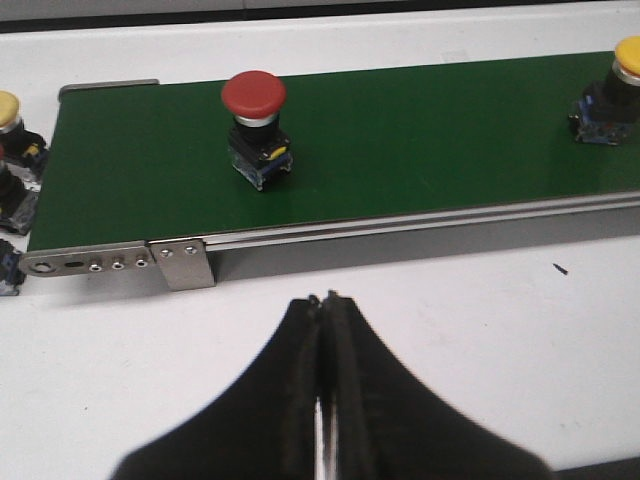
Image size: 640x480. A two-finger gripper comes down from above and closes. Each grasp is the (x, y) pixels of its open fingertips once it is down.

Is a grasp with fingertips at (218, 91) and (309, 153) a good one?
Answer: Yes

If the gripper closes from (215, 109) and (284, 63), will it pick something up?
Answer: No

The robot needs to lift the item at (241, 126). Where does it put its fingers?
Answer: [[211, 129], [302, 122]]

